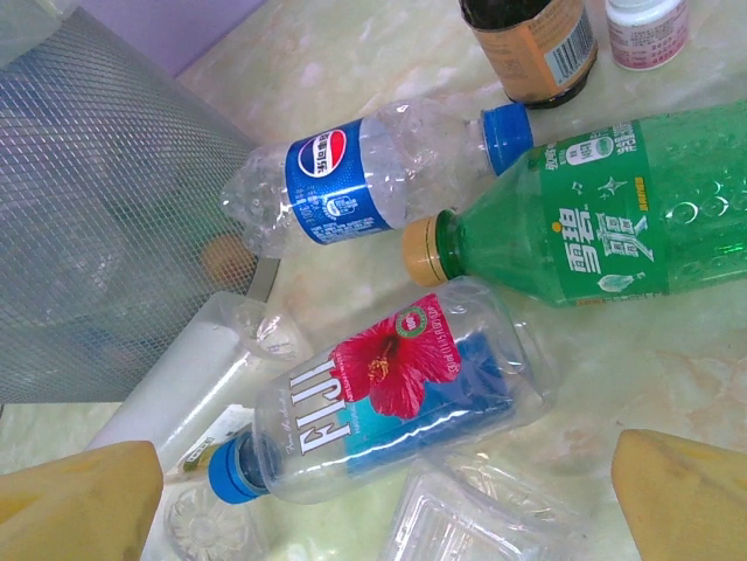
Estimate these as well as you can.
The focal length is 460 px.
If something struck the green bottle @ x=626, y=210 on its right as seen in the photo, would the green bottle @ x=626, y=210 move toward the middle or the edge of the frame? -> the middle
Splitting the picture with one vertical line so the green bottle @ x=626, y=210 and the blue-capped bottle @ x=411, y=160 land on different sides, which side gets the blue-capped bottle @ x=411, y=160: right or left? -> left
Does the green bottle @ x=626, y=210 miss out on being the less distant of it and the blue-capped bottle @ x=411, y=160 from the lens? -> no
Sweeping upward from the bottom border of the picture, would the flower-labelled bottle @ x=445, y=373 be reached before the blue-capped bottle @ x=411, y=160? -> yes
